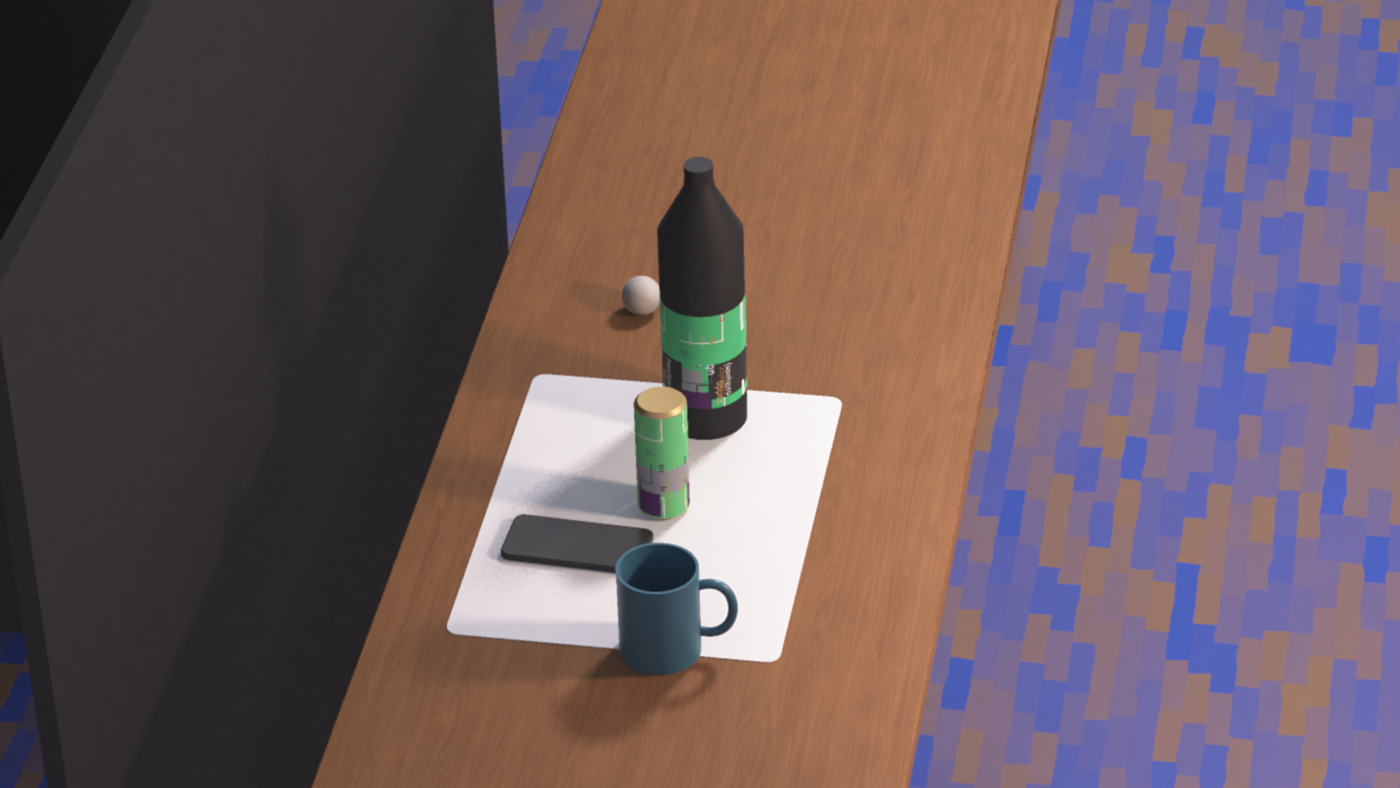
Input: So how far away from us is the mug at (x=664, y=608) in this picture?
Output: 3.99 m.
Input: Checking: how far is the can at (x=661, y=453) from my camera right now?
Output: 4.18 m.
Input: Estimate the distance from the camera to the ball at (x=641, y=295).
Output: 4.51 m.
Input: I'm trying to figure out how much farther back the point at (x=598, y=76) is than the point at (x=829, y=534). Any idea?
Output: 0.73 m.
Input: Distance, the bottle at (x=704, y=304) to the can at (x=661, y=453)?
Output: 0.17 m.
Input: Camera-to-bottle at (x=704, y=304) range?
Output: 4.25 m.
